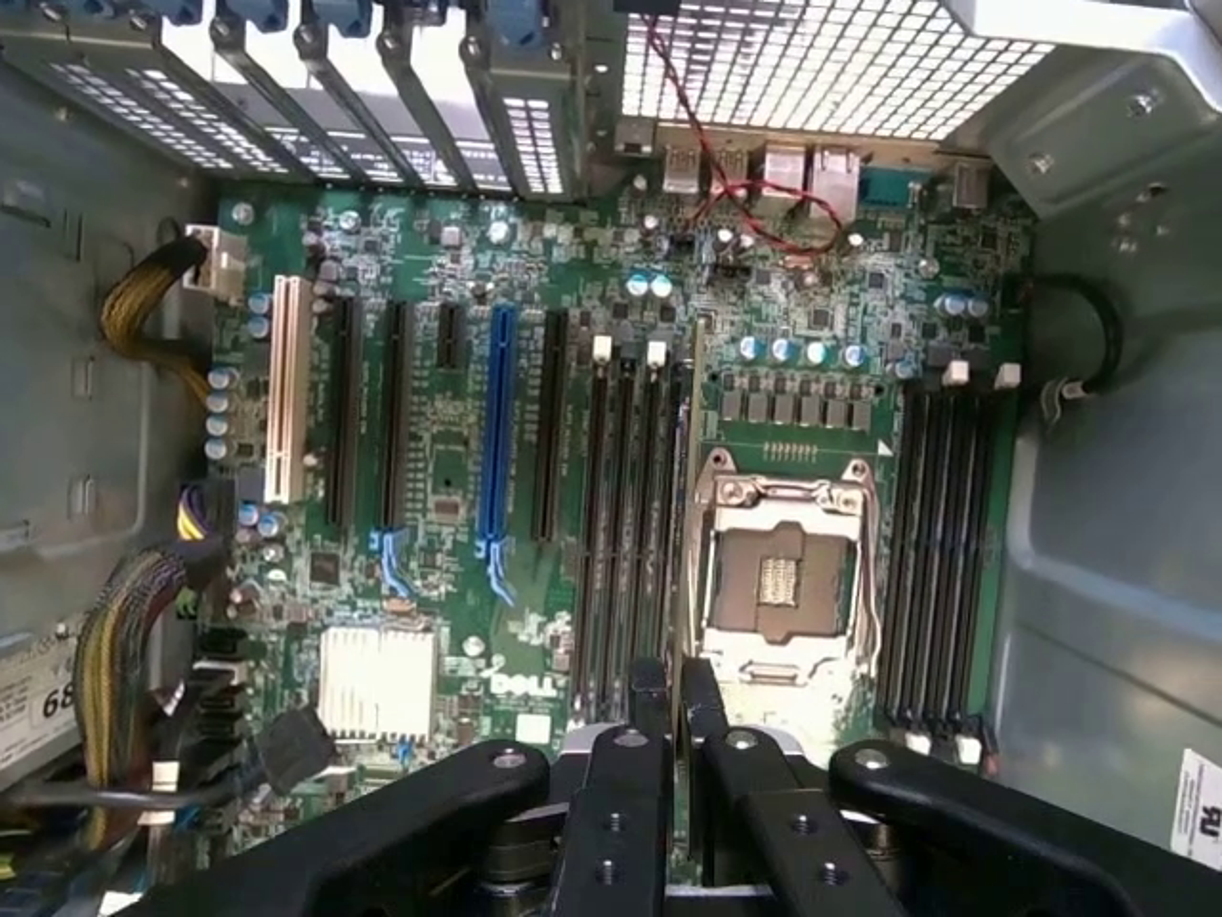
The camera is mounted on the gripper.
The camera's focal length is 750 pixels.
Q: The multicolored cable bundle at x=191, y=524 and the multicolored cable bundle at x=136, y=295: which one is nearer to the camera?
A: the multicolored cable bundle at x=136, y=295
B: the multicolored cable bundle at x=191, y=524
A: A
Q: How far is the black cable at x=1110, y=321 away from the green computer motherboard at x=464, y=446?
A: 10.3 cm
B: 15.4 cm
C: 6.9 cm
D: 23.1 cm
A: D
